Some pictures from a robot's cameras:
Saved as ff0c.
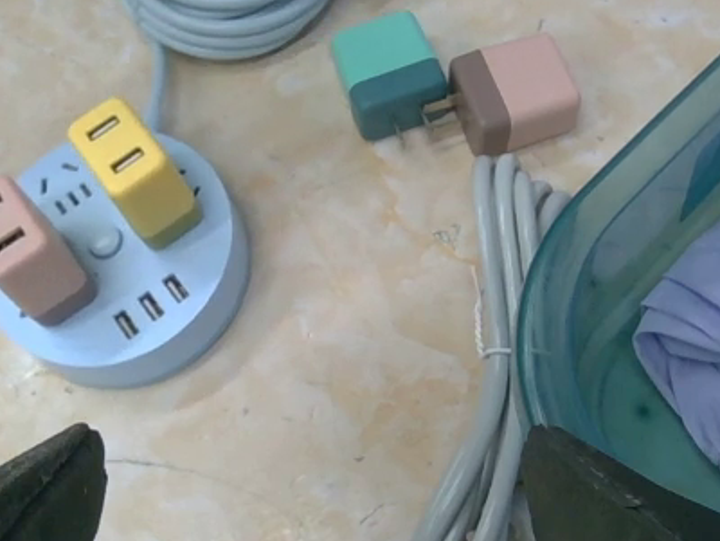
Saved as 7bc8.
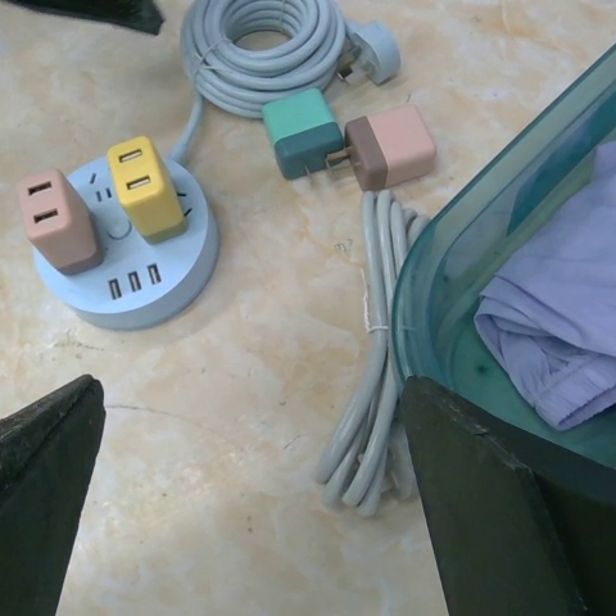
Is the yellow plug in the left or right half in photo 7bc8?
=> left
